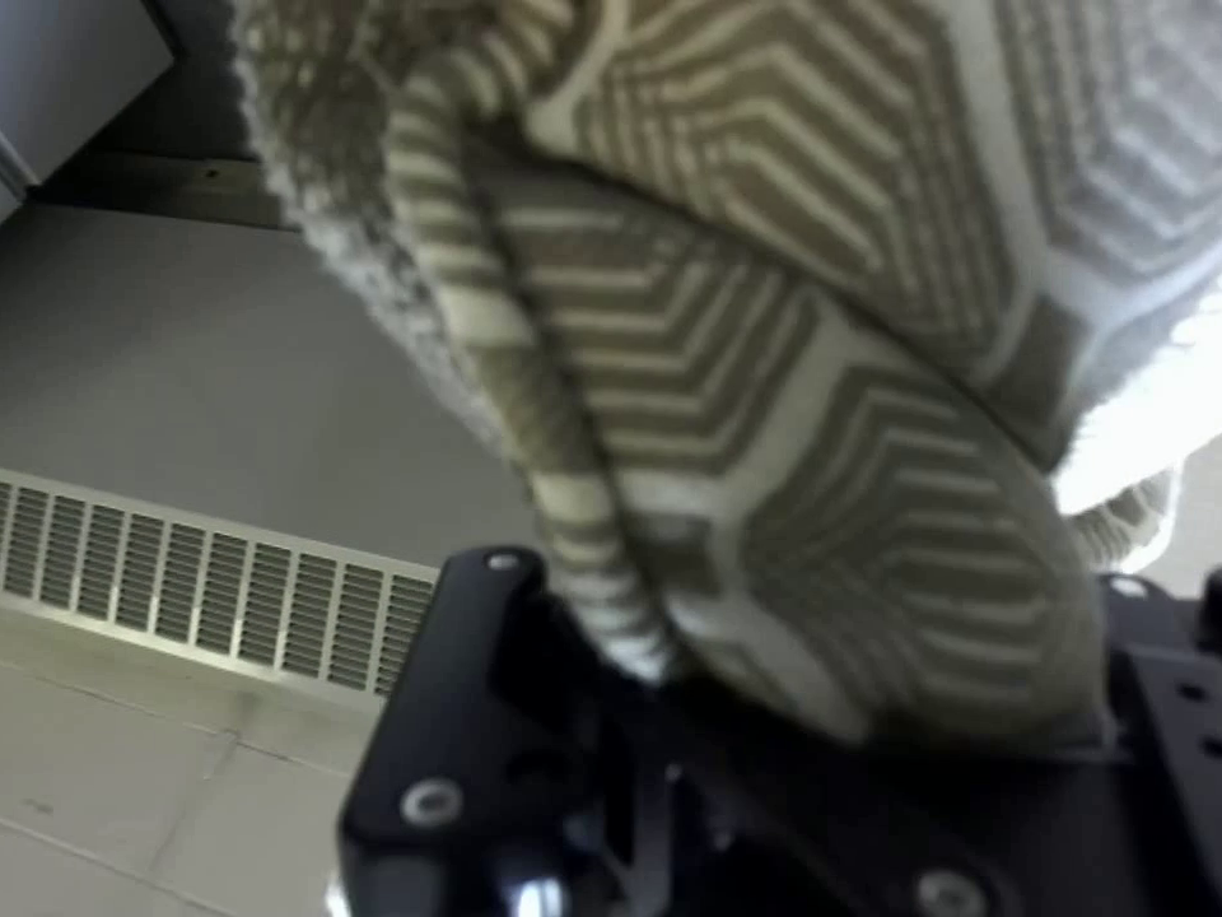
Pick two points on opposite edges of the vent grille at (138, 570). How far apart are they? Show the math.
True size ~ 14.7 cm
Edges: (124, 636), (153, 506)
Apparent size = sqrt((153 - 124)**2 + (636 - 506)**2) = 133 px
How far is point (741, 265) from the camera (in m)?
0.078
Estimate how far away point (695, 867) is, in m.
0.084
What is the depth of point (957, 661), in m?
0.084
